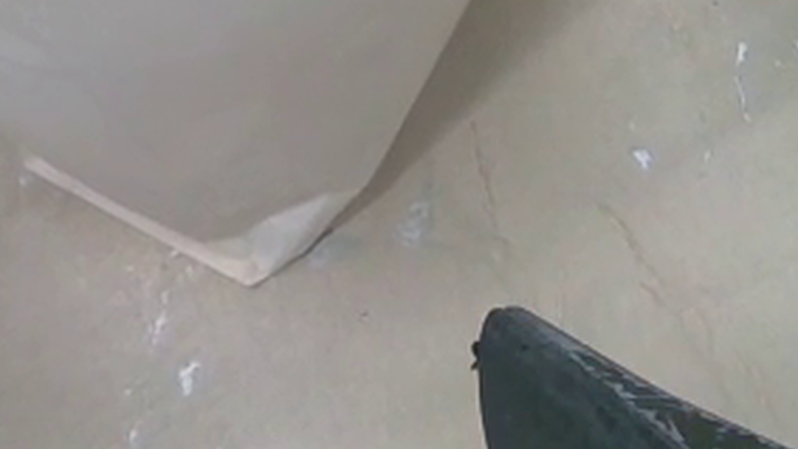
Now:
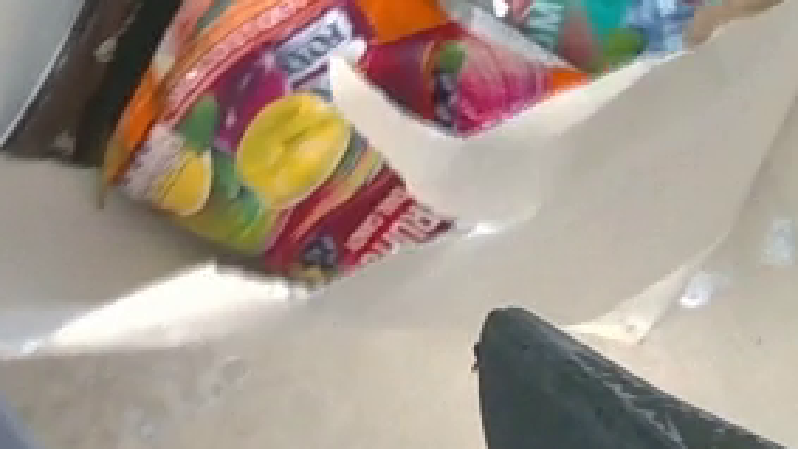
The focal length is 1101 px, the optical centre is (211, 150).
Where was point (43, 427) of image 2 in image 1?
out of view
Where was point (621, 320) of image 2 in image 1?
[245, 255]
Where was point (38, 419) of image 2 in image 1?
out of view
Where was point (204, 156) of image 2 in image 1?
out of view
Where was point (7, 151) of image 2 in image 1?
out of view
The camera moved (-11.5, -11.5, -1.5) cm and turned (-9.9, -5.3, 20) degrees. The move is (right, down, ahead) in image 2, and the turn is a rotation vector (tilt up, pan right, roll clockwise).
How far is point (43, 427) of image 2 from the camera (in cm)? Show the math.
In image 1: out of view, so can't triangulate
Depth by eye: about 57.8 cm
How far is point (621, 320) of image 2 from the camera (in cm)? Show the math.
In image 1: (245, 255)
Lens distortion: small
Corrected for the turn = (245, 255) rotated by (9.9, 5.3, -20) degrees = (347, 32)
Parallax in y = 32 - 320 = -288 px
Pixels from centre = 32 - 150 = -118 px
Depth = (focal length * move down - pixels from centre * move ahead) / parallax = (1101 * (-11.5) - (-118) * (-1.5)) / (-288) = (-12661.5 - 177) / (-288) = -12838.5 / (-288) = 44.6 cm
